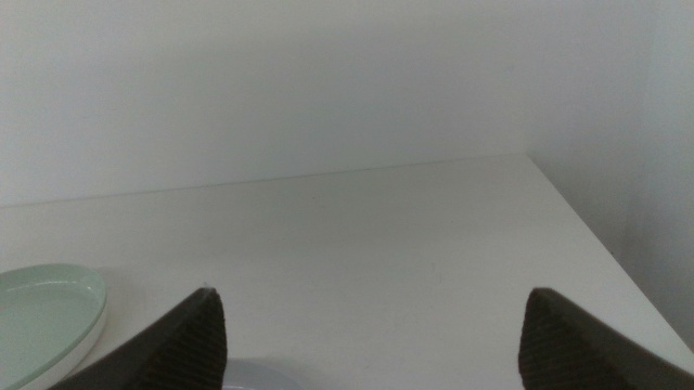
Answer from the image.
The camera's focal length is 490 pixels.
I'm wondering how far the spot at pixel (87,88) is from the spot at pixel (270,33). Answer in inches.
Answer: About 9.1 inches
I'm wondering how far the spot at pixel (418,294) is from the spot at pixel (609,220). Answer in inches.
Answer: About 16.3 inches
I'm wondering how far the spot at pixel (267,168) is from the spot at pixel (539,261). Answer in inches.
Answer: About 14.0 inches
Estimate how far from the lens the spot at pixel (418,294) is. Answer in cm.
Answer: About 40.8 centimeters
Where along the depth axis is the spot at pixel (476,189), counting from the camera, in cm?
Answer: About 57.0 centimeters
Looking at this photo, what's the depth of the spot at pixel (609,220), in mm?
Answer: About 681 millimeters
